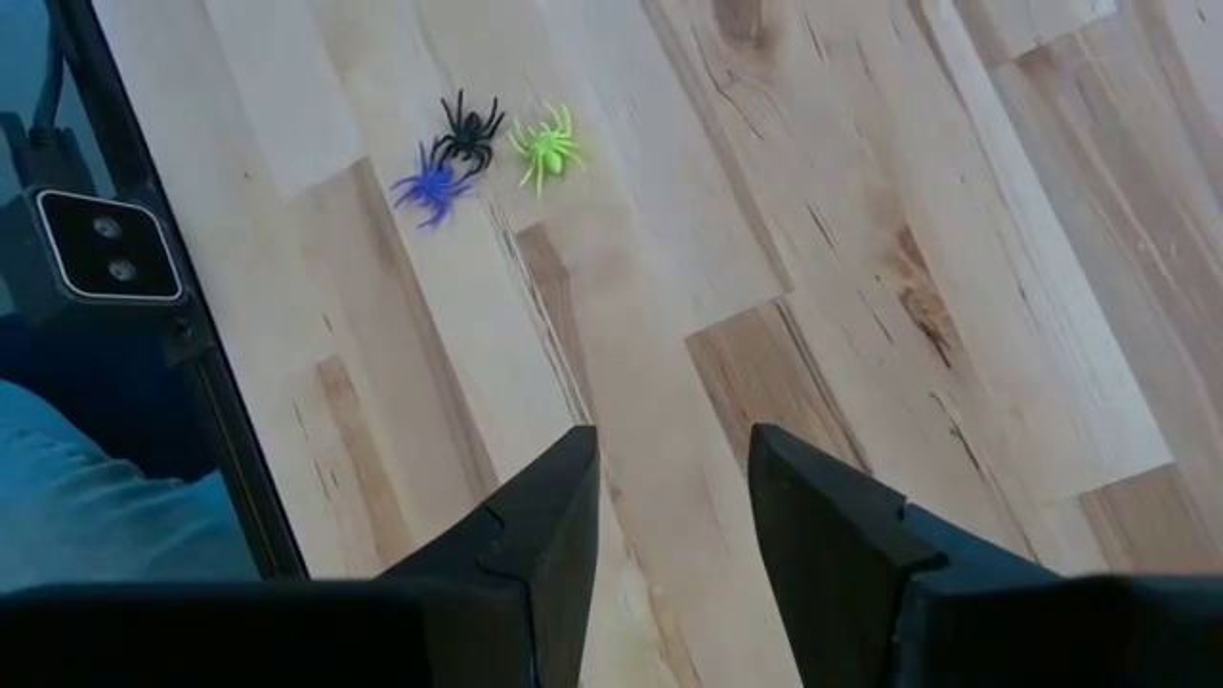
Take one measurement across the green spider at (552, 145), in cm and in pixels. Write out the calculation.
Actual span ~ 2.0 cm
Opposite edges: (522, 155), (571, 140)
Span in pixels = sqrt((571 - 522)**2 + (155 - 140)**2) = 51 px
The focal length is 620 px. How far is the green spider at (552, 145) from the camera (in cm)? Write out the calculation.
Depth = focal length * actual span / span in pixels = 620 * 2.0 / 51 = 24.3 cm
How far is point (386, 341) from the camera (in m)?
0.25
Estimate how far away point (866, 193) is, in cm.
22.1
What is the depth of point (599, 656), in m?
0.24
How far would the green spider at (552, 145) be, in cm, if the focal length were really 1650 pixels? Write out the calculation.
Depth = focal length * actual span / span in pixels = 1650 * 2.0 / 51 = 64.7 cm
